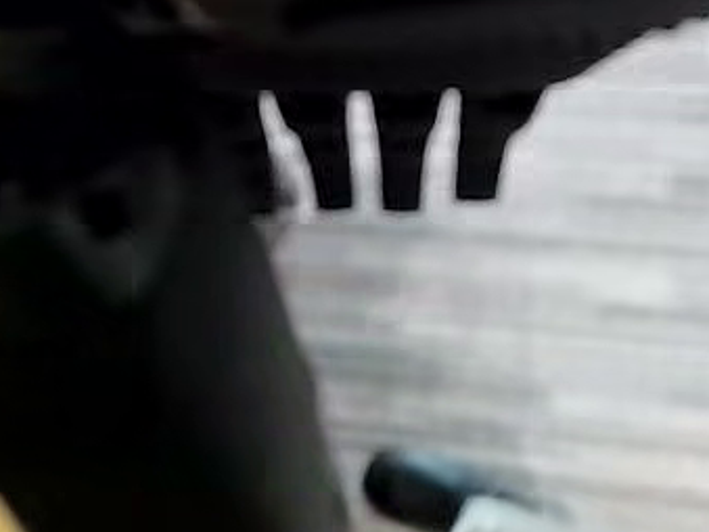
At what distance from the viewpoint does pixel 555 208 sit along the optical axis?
0.56m

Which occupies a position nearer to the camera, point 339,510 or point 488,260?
point 339,510

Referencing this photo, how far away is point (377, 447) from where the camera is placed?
0.58 metres

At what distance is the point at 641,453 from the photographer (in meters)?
0.53

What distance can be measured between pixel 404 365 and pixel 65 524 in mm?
525

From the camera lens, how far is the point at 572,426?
54.1 cm

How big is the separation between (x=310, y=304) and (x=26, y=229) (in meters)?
0.56

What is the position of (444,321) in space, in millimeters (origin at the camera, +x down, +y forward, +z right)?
(49, 575, 83)

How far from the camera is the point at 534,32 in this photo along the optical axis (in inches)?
2.10

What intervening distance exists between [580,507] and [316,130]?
517mm

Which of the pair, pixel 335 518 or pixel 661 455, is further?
pixel 661 455

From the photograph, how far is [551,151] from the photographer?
0.57 meters

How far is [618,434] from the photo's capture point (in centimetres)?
53.2

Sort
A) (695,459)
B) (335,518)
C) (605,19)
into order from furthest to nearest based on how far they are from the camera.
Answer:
1. (695,459)
2. (335,518)
3. (605,19)

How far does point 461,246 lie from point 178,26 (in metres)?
0.54

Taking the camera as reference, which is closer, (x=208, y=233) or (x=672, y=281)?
(x=208, y=233)

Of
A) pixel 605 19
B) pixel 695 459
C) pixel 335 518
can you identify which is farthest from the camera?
pixel 695 459

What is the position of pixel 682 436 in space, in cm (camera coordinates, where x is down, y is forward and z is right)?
(14.1, 52.1, 27.3)

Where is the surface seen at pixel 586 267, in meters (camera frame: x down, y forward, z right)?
(0.001, 0.553, 0.208)

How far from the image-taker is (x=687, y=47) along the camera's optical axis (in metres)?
0.56

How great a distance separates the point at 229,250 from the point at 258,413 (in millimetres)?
18

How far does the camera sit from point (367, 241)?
0.60 metres

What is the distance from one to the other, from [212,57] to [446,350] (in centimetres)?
53.5
